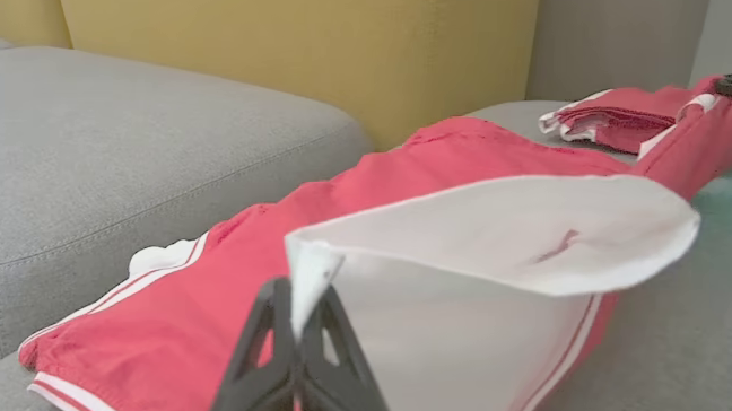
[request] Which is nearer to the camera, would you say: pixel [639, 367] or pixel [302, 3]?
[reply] pixel [639, 367]
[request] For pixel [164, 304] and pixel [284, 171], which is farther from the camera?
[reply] pixel [284, 171]
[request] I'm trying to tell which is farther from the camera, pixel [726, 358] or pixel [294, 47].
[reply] pixel [294, 47]
